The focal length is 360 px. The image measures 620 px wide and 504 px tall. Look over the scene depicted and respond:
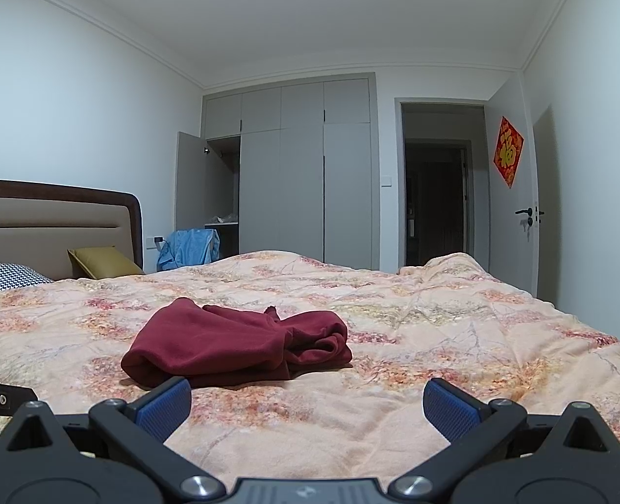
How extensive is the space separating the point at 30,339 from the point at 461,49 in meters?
3.62

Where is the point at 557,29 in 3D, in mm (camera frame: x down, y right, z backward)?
(-1660, 1749, -1783)

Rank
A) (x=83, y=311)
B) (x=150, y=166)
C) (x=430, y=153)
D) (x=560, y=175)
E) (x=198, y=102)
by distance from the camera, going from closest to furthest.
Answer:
(x=83, y=311) → (x=560, y=175) → (x=150, y=166) → (x=198, y=102) → (x=430, y=153)

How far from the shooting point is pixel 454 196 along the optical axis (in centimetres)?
440.3

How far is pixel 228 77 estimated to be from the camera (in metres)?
3.40

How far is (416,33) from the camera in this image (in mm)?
2679

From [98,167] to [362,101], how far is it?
2.26 metres

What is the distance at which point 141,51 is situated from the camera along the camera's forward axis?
2.50m

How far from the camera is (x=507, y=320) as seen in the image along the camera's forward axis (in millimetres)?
582

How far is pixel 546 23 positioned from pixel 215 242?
3.27 meters

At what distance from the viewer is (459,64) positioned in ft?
9.26

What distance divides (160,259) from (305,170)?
1487mm

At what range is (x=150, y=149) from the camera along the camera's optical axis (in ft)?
9.10

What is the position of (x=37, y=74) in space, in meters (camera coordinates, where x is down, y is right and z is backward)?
(-1.163, -1.667, -1.581)

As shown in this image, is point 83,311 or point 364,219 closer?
point 83,311

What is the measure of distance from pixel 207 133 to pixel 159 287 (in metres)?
2.72

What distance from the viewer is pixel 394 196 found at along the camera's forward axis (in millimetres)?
3045

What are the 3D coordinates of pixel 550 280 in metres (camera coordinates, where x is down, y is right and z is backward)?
(0.168, 1.844, -2.346)

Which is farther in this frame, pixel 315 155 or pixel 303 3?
pixel 315 155

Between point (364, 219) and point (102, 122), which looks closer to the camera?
point (102, 122)

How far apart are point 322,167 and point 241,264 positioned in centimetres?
164.9

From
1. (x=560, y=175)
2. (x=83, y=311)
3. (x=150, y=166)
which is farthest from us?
(x=150, y=166)

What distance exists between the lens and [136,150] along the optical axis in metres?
2.61
